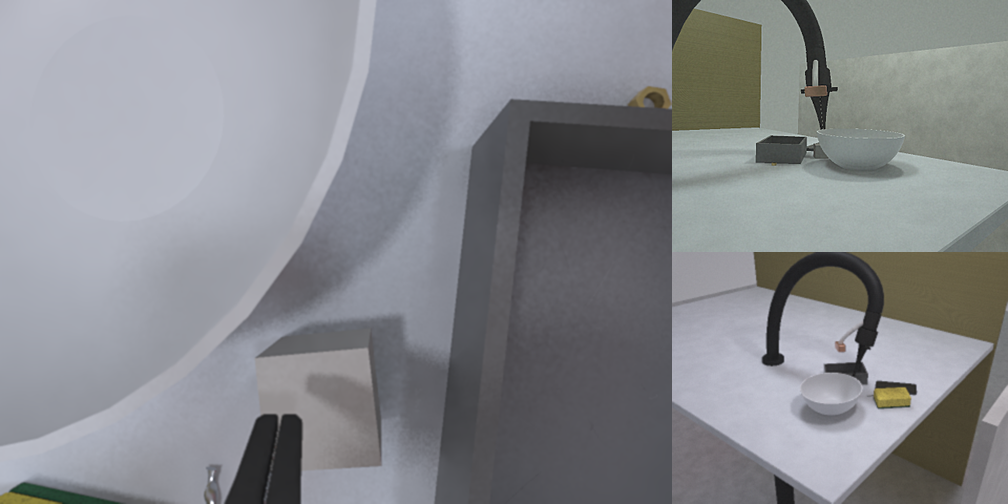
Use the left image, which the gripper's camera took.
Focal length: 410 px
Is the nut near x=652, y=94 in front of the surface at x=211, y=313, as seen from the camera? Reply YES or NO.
NO
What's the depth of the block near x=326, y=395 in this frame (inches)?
4.6
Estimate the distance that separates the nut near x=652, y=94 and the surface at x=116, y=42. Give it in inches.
7.6
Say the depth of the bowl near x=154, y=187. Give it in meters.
0.154
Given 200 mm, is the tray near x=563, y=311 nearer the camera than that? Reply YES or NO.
YES
